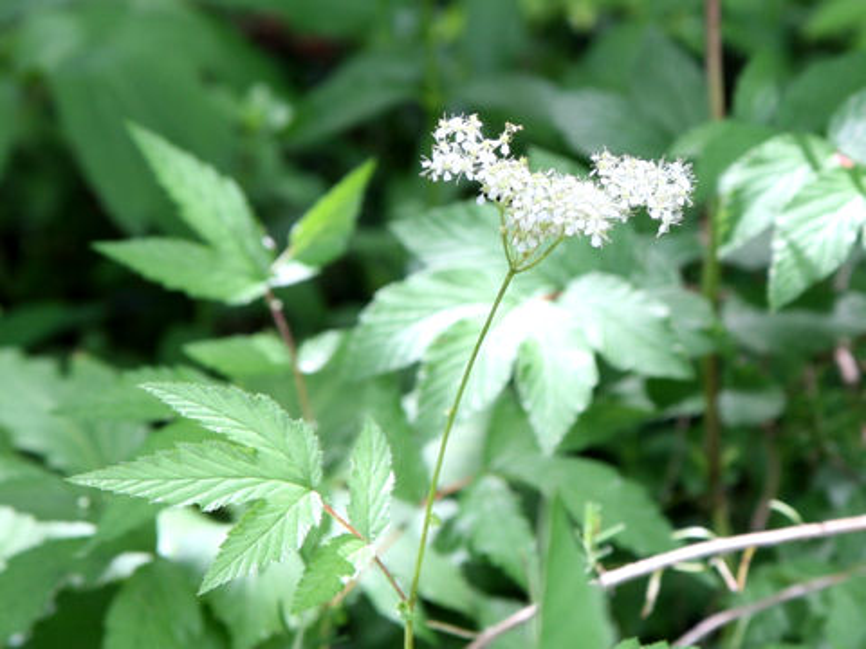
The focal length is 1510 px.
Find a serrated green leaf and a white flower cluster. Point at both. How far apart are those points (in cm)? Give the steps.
Serrated green leaf: at (197, 476), depth ≈ 43.4 cm
White flower cluster: at (552, 188), depth ≈ 43.1 cm
Gap across the image ≈ 13.1 cm
Depth gap = 43.4 - 43.1 = 0.3 cm
Distance = sqrt(gap across the image^2 + depth gap^2) = sqrt(13.1^2 + 0.3^2) = 13.1 cm
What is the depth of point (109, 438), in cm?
64.3
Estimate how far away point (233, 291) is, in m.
0.598
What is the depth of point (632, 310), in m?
0.567
